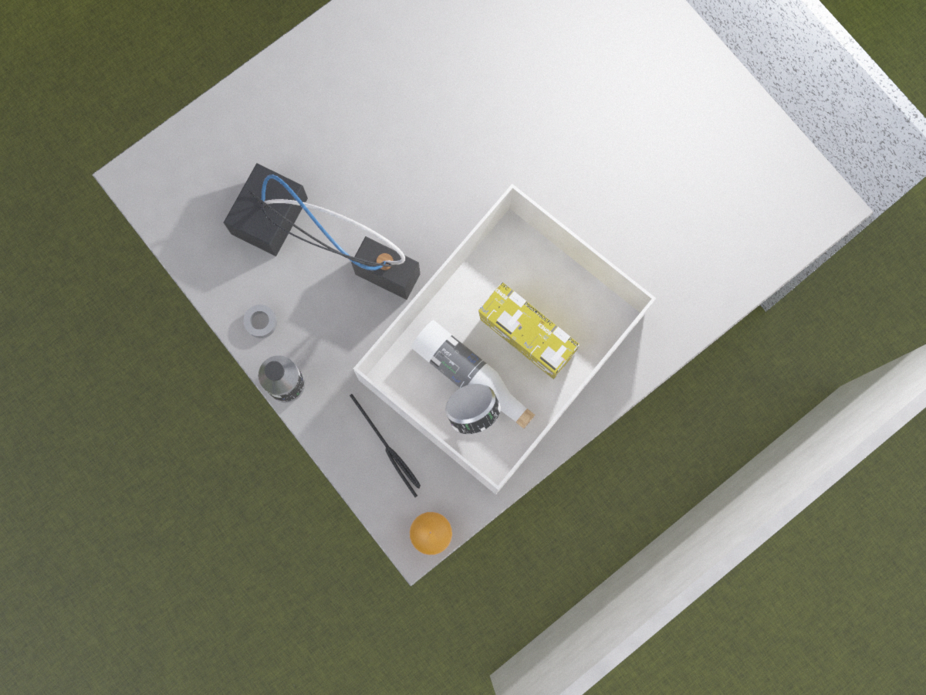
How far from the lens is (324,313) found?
2.094 m

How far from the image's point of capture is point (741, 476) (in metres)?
2.636

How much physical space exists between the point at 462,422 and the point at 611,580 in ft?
2.932

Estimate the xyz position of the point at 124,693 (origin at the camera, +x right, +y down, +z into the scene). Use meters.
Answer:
(-0.754, 0.771, 2.735)

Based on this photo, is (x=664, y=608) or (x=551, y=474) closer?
(x=664, y=608)

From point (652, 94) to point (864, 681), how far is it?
1442 millimetres

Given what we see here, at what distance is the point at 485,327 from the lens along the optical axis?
2088 mm

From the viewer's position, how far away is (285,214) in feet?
6.714

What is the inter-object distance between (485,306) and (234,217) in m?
0.447

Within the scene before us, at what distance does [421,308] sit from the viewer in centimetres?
207.6

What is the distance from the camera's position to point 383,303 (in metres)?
2.097

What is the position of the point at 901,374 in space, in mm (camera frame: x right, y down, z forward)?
(782, 49, 2188)

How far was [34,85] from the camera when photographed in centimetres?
299.4

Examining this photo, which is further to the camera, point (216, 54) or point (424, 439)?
point (216, 54)

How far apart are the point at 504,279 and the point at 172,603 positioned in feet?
3.959

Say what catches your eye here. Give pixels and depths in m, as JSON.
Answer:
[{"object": "bottle", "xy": [466, 368], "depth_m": 2.014}, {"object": "box", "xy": [528, 330], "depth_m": 1.980}]

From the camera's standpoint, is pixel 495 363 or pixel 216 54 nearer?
pixel 495 363

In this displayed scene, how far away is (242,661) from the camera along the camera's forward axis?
9.019 feet
